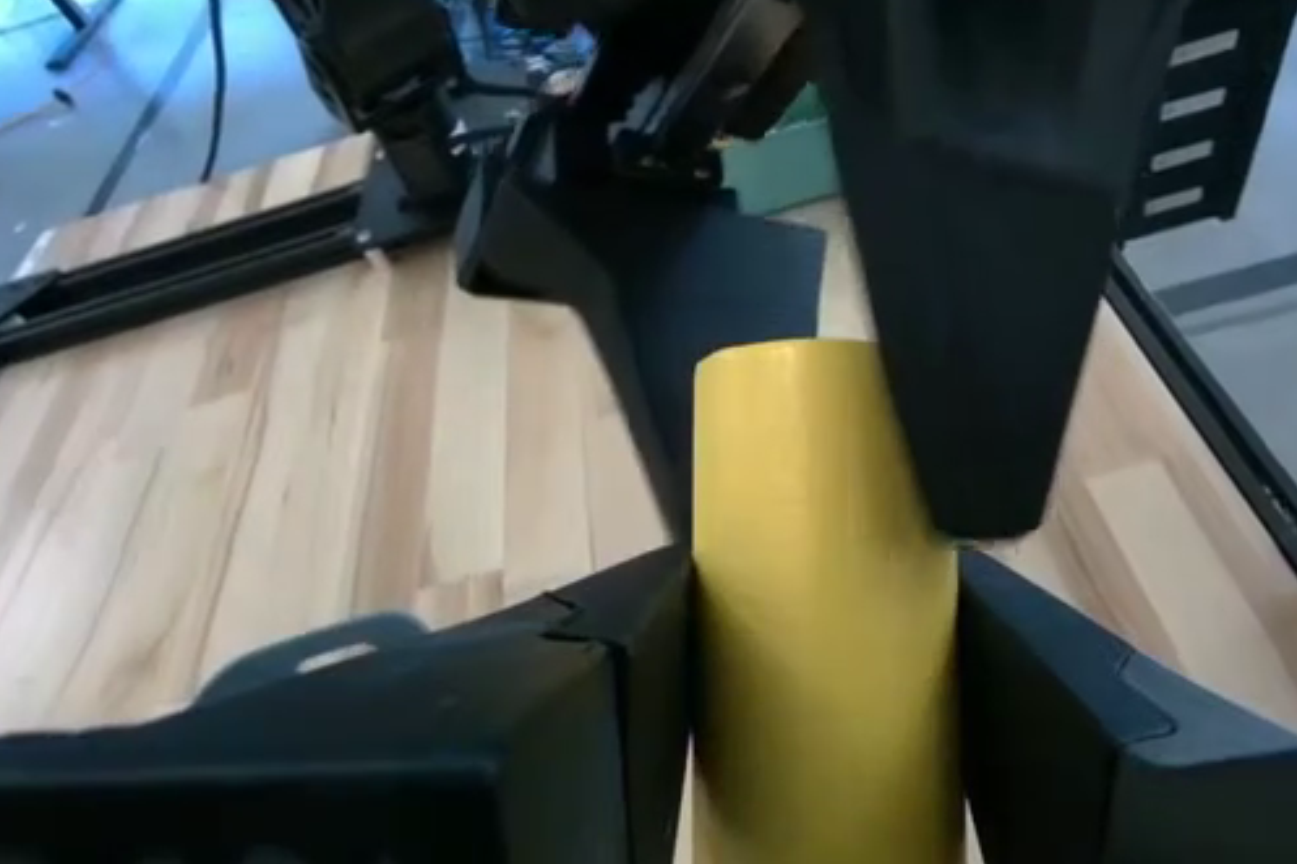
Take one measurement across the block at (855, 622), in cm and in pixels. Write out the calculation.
Real span ≈ 2.7 cm
Opposite edges: (701, 624), (954, 621)
Span in pixels = sqrt((954 - 701)^2 + (624 - 621)^2) = 253 px
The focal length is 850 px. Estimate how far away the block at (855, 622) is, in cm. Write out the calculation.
Depth = focal length * real span / span in pixels = 850 * 2.7 / 253 = 9.1 cm
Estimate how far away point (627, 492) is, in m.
0.42
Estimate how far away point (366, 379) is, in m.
0.52
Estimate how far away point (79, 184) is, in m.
2.82
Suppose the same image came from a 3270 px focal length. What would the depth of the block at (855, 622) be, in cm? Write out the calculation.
Depth = focal length * real span / span in pixels = 3270 * 2.7 / 253 = 34.9 cm
